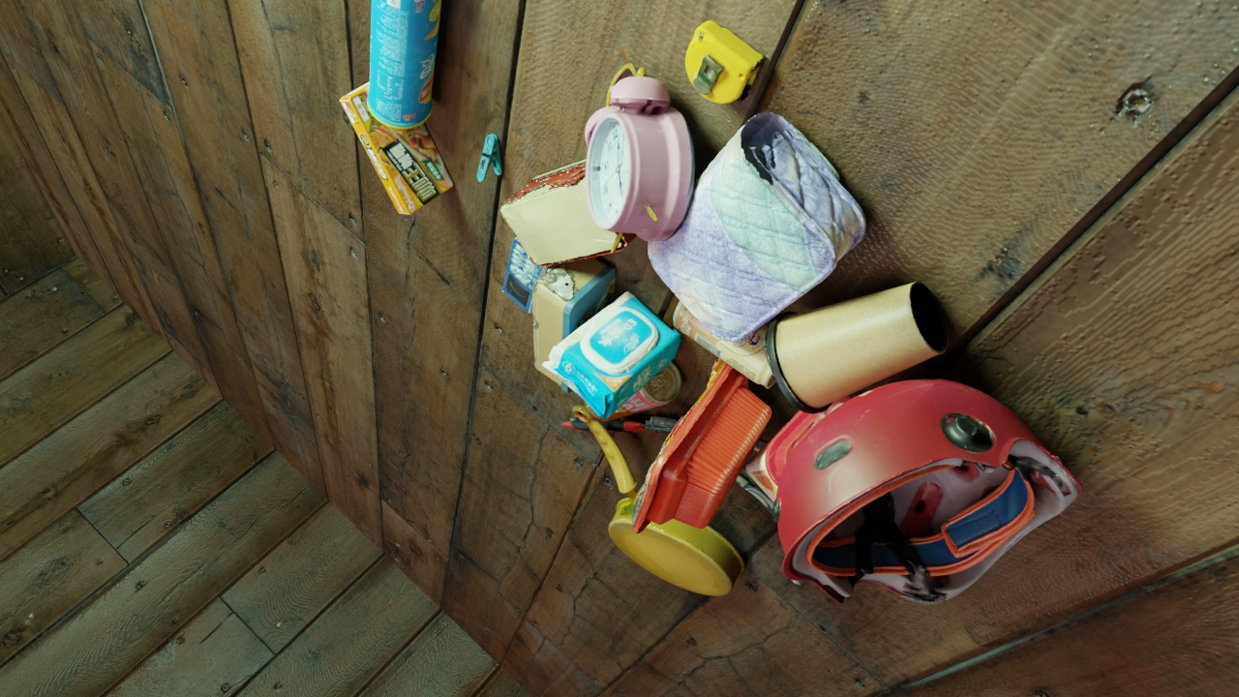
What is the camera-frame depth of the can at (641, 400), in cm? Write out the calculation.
Edge pixels: (601, 420), (675, 364)
Actual size parallel to the image plane ≈ 11.2 cm
Size in pixels = √((675 − 601)² + (420 − 364)²) = 93 px
Focal length ≈ 890 px
Depth = focal length × actual size / size in pixels = 890 × 11.2 / 93 = 107.2 cm
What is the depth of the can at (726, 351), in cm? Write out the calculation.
Edge pixels: (672, 310), (774, 380)
Actual size parallel to the image plane ≈ 12.2 cm
Size in pixels = √((774 − 672)² + (380 − 310)²) = 124 px
Depth = focal length × actual size / size in pixels = 890 × 12.2 / 124 = 87.6 cm
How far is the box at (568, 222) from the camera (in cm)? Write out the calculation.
Edge pixels: (540, 174), (594, 257)
Actual size parallel to the image plane ≈ 10.2 cm
Size in pixels = √((594 − 540)² + (257 − 174)²) = 99 px
Depth = focal length × actual size / size in pixels = 890 × 10.2 / 99 = 91.7 cm
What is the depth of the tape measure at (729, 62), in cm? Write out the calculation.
Edge pixels: (690, 41), (752, 84)
Actual size parallel to the image plane ≈ 6.0 cm
Size in pixels = √((752 − 690)² + (84 − 41)²) = 75 px
Depth = focal length × actual size / size in pixels = 890 × 6.0 / 75 = 71.2 cm
